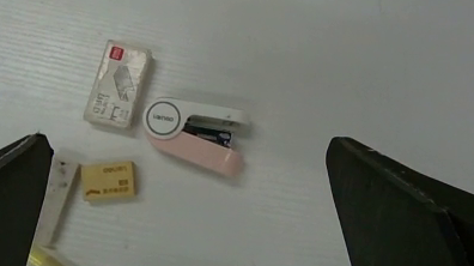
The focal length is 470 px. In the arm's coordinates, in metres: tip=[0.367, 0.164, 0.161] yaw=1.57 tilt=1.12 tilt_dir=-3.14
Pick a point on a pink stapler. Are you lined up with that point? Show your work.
Pink stapler: at (190, 131)
Going straight down, the gripper lands at: (193, 177)
Gap right in the image ~ -0.001 m
Gap up in the image ~ 0.026 m
Image right, in the arm's axes = (cos(yaw), sin(yaw)) = (cos(1.57), sin(1.57)) = (0.001, 1.000)
Image up, in the arm's axes = (-sin(yaw), cos(yaw)) = (-1.000, 0.001)
Move = gap right * image right + gap up * image up = -0.001 * (0.001, 1.000) + 0.026 * (-1.000, 0.001) = (-0.026, -0.001) m
Goal = tip + move = (0.367, 0.164) + (-0.026, -0.001) = (0.341, 0.163) m
Distance to move = sqrt((-0.026)**2 + (-0.001)**2) = 0.026 m
Lined up (within 0.02 m)? 0.026 >= 0.02, so no
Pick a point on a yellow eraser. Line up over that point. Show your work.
Yellow eraser: at (105, 181)
Going straight down, the gripper lands at: (193, 177)
Gap right in the image ~ -0.054 m
Gap up in the image ~ -0.004 m
Image right, in the arm's axes = (cos(yaw), sin(yaw)) = (cos(1.57), sin(1.57)) = (0.001, 1.000)
Image up, in the arm's axes = (-sin(yaw), cos(yaw)) = (-1.000, 0.001)
Move = gap right * image right + gap up * image up = -0.054 * (0.001, 1.000) + (-0.004) * (-1.000, 0.001) = (0.004, -0.054) m
Goal = tip + move = (0.367, 0.164) + (0.004, -0.054) = (0.371, 0.110) m
Distance to move = sqrt(0.004**2 + (-0.054)**2) = 0.054 m
Lined up already (within 0.02 m)? 0.054 >= 0.02, so no
